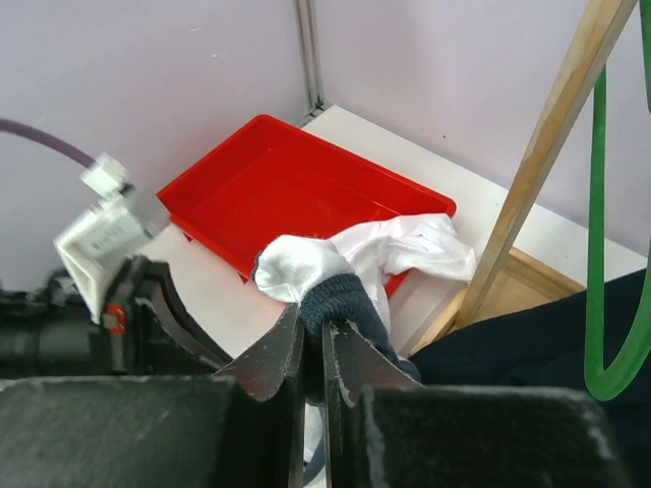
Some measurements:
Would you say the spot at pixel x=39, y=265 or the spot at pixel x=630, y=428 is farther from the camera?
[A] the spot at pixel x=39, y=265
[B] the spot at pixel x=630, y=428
A
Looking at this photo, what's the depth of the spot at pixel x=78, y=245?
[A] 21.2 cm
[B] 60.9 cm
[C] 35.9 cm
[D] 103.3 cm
A
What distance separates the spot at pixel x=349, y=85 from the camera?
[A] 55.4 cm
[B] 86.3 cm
B
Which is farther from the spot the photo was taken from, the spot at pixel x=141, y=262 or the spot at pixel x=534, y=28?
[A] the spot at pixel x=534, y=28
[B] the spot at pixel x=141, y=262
A
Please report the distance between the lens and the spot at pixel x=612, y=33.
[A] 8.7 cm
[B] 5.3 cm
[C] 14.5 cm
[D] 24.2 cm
D
